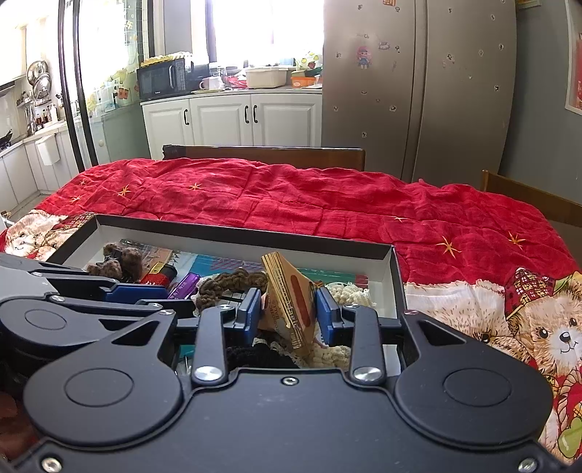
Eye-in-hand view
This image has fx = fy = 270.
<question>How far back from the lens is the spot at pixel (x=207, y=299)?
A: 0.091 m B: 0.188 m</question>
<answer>B: 0.188 m</answer>
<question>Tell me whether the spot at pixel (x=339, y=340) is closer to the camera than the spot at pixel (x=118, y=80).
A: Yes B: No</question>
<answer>A: Yes</answer>
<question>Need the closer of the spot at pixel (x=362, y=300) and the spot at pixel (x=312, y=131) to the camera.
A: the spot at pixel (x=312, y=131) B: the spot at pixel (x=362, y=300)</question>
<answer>B: the spot at pixel (x=362, y=300)</answer>
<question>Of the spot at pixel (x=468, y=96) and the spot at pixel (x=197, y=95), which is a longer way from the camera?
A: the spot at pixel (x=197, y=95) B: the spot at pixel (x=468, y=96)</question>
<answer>A: the spot at pixel (x=197, y=95)</answer>
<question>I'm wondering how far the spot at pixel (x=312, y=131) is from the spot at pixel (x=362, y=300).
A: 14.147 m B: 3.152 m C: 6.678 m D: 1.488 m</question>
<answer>D: 1.488 m</answer>
